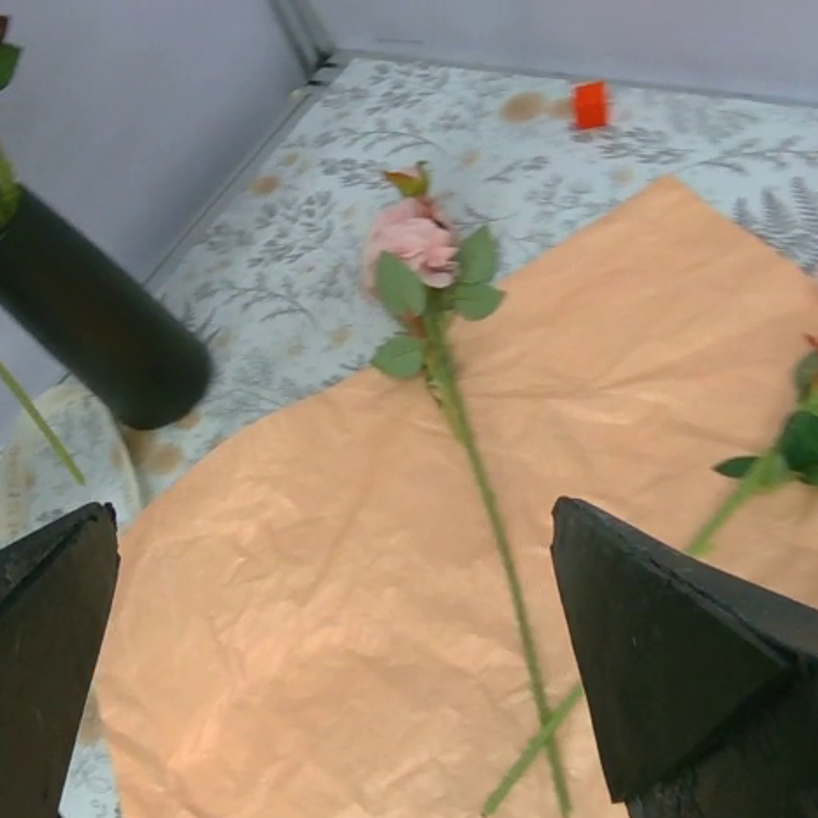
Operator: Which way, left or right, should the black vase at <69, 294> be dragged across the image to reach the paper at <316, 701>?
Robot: right
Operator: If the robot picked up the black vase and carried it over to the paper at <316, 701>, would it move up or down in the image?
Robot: down
